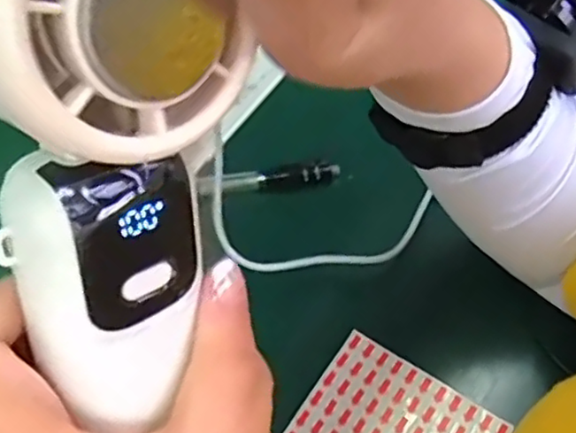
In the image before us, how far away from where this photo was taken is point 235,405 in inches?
6.87

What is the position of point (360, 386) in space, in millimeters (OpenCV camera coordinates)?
(40, 90, 349)

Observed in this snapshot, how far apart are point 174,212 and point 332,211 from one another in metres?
0.297

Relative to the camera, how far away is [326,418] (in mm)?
344

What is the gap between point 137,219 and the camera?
0.155 m

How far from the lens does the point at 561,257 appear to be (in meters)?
0.289

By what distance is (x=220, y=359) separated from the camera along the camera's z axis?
0.175 m

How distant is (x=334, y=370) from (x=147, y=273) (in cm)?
21.5

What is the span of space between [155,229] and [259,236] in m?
0.295

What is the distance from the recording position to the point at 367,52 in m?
0.146

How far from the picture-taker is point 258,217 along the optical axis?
0.450 metres

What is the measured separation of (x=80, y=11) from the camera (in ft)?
0.370

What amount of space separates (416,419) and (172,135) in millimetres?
250

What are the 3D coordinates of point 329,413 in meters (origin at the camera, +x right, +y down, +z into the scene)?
(0.023, 0.103, 0.345)

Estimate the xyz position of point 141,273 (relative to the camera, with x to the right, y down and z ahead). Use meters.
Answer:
(-0.033, 0.013, 0.160)

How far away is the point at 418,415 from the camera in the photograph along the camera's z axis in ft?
1.100
